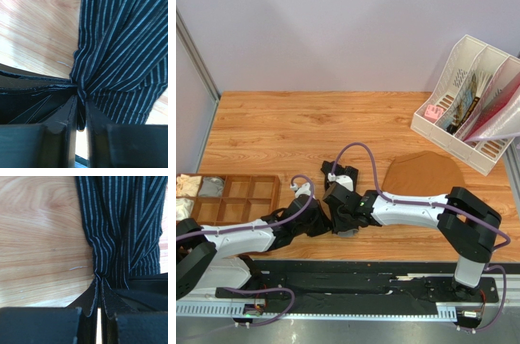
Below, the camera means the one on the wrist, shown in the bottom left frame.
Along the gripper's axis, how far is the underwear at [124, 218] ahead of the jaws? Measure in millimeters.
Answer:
Around 44 millimeters to go.
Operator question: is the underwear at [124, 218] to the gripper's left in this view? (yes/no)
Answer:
no
